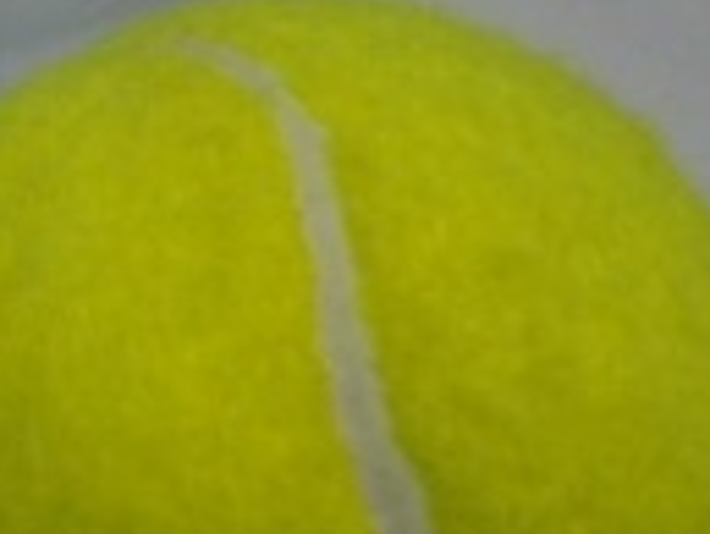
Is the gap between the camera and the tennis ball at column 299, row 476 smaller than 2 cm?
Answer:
no
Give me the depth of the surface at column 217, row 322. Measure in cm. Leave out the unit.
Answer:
5.8
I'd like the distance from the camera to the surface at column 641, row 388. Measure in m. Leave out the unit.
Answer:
0.064
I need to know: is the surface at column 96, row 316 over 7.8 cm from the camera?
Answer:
no
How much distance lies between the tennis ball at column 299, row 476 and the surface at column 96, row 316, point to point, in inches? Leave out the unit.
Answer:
0.5
